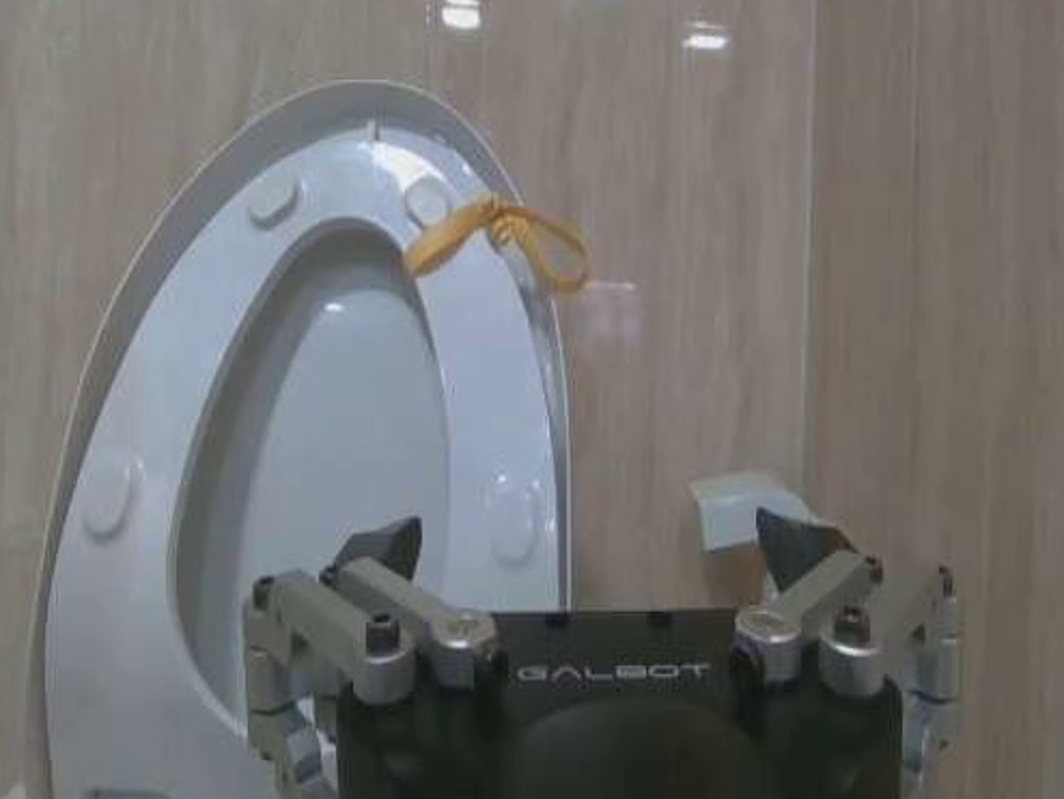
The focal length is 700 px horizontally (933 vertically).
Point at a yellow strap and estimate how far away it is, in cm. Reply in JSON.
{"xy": [513, 225], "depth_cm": 55.2}
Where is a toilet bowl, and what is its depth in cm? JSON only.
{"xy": [285, 397], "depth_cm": 57.9}
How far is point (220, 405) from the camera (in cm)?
54.3
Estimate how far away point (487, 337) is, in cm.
53.7
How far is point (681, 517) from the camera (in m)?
0.659
